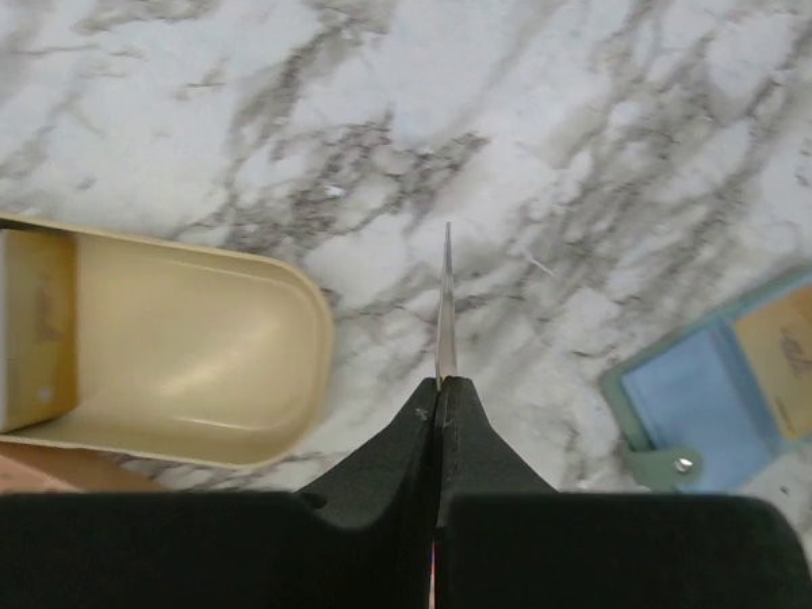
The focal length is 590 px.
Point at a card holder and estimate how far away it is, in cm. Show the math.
Position in the image: (758, 378)
Opposite edges: (705, 319), (779, 454)
Size in pixels = √((779 - 705)² + (454 - 319)²) = 154 px
True size ≈ 9.7 cm
Depth = focal length × true size / size in pixels = 590 × 9.7 / 154 = 37.2 cm
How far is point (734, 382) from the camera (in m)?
0.351
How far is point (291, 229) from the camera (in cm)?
31.9
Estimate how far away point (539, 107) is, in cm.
33.7
